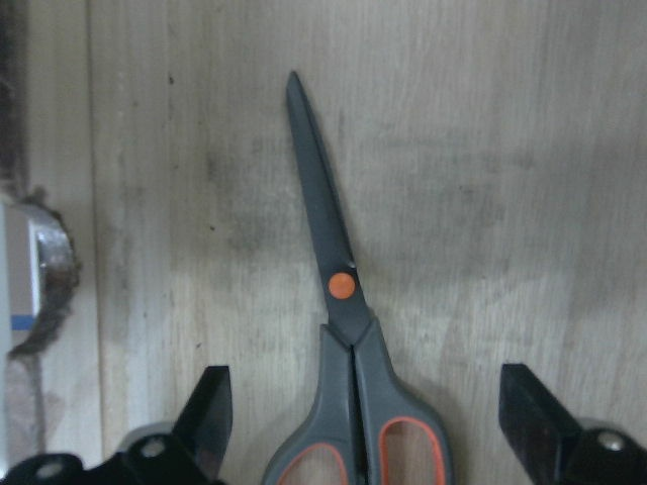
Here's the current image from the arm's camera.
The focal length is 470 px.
How far should the hand move laterally to line up with the handle @ (389, 404)? Answer in millimeters.
11 mm to the right
Along the approach direction, how far is the handle @ (389, 404) past the fingertips? Answer in millimeters.
13 mm
